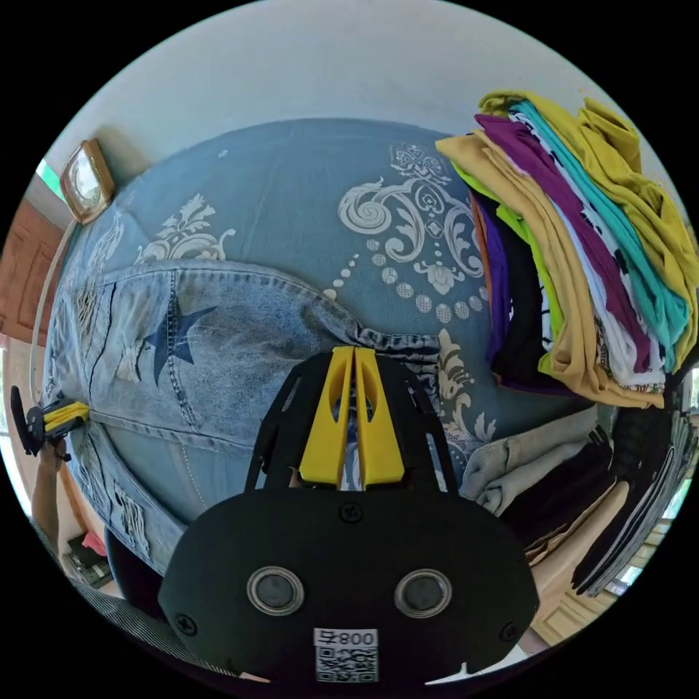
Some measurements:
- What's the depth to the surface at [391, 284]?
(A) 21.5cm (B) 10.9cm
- A
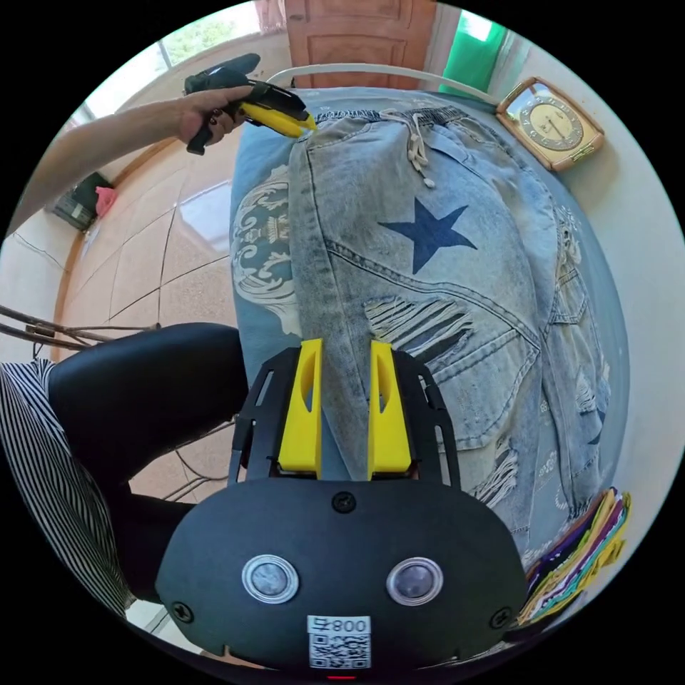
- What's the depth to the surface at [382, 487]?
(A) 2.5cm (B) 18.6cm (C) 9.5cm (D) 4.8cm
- D
